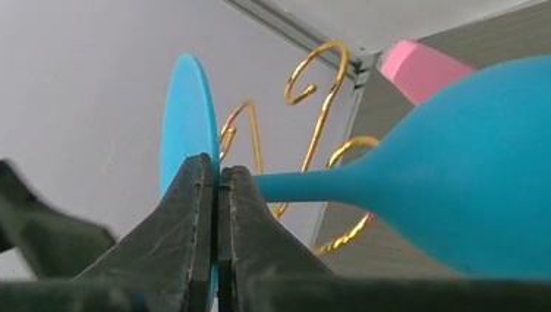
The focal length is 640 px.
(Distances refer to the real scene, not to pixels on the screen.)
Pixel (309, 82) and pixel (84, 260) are 29.8 inches apart.
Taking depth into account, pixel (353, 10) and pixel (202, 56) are 9.1 inches apart.
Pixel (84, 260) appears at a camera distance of 11.8 inches.
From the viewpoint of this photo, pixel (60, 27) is 31.8 inches away.
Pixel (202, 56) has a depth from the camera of 36.4 inches.
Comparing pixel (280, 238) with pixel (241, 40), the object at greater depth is pixel (241, 40).
